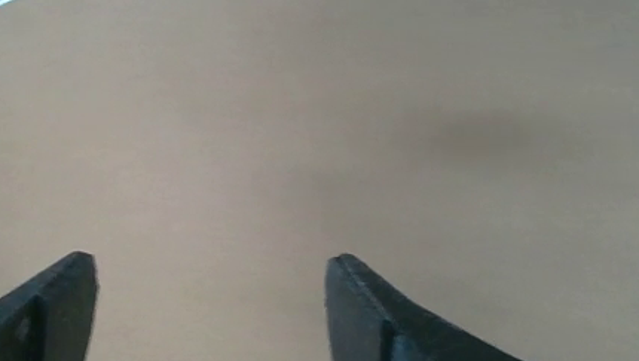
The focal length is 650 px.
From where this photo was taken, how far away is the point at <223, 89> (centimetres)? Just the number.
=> 24.9
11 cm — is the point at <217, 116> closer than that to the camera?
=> No.
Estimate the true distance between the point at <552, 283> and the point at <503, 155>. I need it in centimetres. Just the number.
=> 4.6
